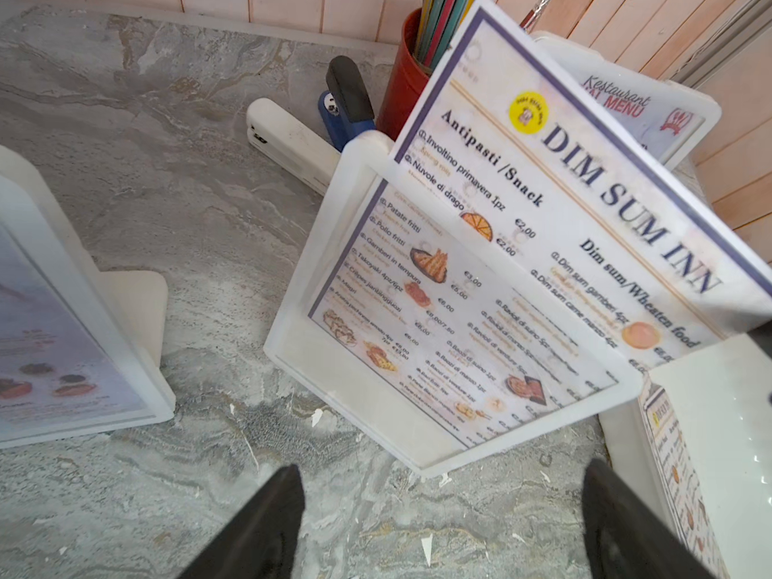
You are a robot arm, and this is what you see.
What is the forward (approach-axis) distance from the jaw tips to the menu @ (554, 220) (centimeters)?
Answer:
~7.5cm
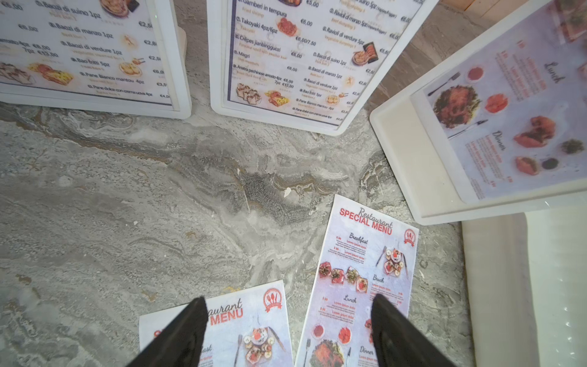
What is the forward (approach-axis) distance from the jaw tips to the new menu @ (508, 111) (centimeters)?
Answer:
~13.5cm
